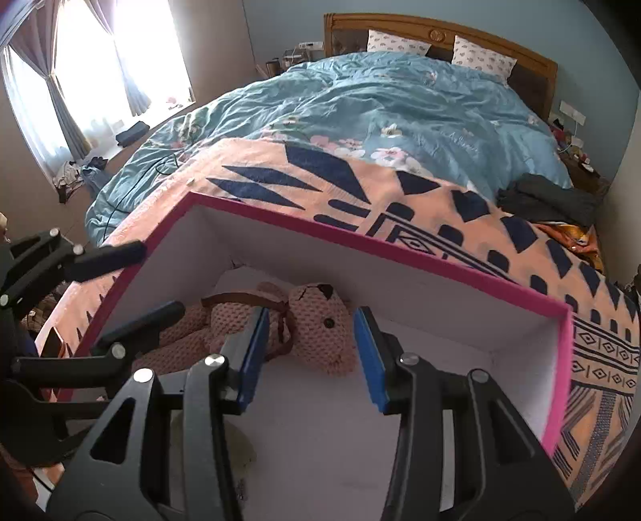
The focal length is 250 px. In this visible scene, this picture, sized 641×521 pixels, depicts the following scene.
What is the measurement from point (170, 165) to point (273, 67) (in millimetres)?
1715

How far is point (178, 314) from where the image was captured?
0.112 metres

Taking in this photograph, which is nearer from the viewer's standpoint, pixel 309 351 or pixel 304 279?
pixel 309 351

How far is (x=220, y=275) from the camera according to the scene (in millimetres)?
248

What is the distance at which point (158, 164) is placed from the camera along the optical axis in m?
0.677

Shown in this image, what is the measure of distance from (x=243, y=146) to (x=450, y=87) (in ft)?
3.533

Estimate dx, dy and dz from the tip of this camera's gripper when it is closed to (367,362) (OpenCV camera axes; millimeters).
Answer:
(22, 8, -39)

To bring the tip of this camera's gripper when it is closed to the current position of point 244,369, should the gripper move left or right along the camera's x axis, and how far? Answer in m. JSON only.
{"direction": "left", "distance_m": 0.025}

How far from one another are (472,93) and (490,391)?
4.367 feet

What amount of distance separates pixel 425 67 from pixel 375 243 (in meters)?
1.384

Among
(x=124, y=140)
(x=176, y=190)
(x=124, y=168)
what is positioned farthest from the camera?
(x=124, y=140)

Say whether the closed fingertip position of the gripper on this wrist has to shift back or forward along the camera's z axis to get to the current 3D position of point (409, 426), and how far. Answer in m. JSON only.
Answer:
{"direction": "back", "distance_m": 0.078}

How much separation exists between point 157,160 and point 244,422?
86.6cm

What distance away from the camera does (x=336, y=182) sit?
31.8 centimetres

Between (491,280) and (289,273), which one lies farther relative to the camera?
(289,273)

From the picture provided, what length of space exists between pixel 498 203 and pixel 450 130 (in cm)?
27.8

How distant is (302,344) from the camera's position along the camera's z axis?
0.149 metres

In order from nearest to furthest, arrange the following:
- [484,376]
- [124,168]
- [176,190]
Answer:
[484,376] < [176,190] < [124,168]

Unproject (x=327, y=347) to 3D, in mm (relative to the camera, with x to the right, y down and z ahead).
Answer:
(11, 61, 148)

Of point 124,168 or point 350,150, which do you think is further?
point 124,168

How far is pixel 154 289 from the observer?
0.554ft

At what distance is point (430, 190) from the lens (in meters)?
0.286

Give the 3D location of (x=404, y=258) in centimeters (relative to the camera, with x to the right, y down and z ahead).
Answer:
(5.1, 0.4, 12.7)

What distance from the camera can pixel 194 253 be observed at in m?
0.203

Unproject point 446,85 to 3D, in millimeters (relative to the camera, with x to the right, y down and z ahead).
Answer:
(663, -809, 859)

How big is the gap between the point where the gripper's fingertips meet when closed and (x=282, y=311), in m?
0.041

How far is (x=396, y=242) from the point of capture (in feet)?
0.801
